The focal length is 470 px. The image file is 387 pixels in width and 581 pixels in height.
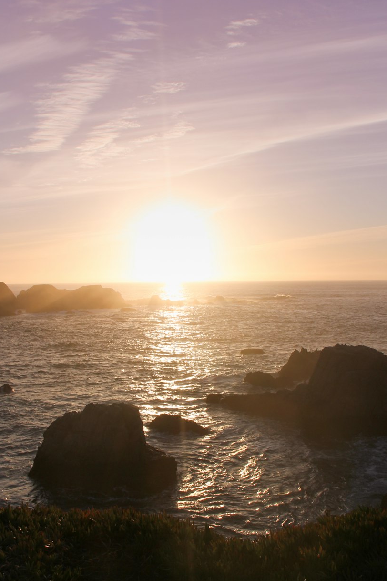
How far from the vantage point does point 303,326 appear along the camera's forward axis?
71.5 meters

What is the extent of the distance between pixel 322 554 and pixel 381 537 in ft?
4.26

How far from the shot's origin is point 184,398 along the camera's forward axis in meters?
31.5

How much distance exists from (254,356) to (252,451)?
79.7ft

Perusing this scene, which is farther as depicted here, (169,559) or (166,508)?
(166,508)

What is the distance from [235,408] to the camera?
28936mm

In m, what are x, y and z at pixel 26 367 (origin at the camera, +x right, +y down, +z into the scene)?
(-15.03, 6.95, 41.89)

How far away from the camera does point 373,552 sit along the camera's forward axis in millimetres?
8761

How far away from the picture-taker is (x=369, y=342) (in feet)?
170

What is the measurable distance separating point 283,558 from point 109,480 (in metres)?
10.8

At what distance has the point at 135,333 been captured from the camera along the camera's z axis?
70336 mm

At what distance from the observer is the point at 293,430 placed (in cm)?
2516

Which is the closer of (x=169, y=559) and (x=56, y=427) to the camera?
(x=169, y=559)

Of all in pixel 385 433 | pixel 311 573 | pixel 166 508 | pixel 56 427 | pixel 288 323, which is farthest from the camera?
pixel 288 323

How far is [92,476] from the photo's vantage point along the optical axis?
18767 millimetres

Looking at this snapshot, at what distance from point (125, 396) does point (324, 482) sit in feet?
53.7

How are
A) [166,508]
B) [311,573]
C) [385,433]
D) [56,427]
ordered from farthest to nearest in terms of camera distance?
[385,433], [56,427], [166,508], [311,573]

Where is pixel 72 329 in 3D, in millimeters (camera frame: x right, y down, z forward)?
(-19516, 6332, 74977)

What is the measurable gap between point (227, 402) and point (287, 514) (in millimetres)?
13854

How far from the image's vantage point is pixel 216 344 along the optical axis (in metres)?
56.5

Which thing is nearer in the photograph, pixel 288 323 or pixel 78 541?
pixel 78 541

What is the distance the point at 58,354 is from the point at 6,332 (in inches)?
967

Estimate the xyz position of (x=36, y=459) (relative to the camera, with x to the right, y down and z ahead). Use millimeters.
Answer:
(-6615, 7136, 19474)
